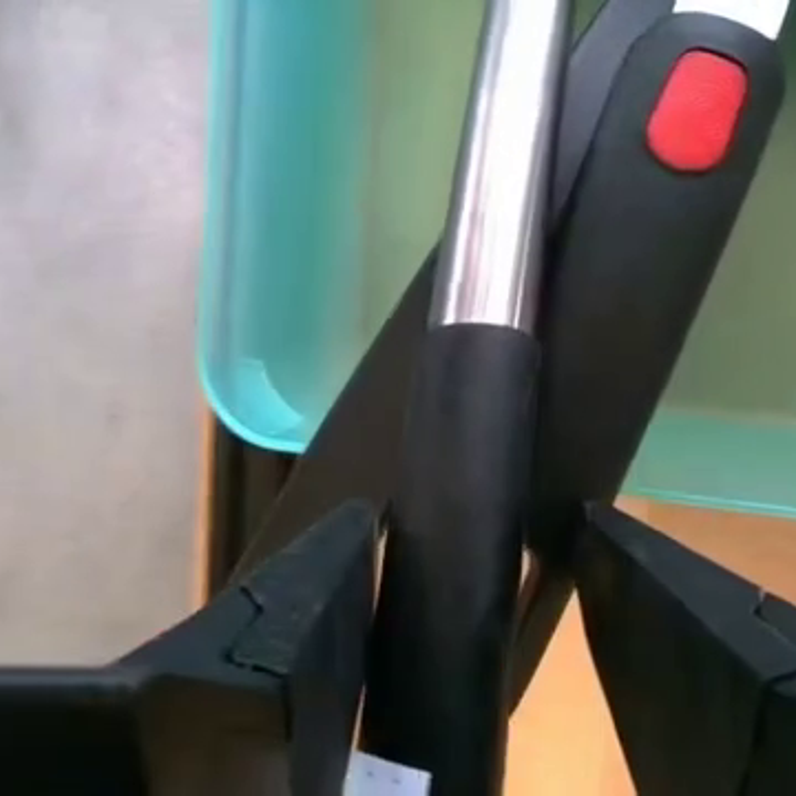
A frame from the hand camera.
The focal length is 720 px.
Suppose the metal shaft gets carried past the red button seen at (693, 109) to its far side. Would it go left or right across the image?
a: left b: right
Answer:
b
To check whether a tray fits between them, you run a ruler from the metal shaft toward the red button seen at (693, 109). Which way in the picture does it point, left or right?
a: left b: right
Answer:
b
